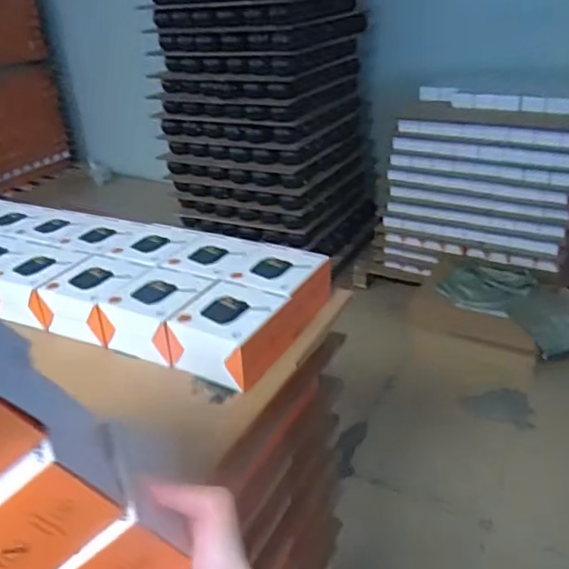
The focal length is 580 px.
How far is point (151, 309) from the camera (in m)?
0.68
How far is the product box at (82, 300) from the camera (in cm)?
74.9
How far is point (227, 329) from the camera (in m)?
0.64
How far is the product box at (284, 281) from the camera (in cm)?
74.2
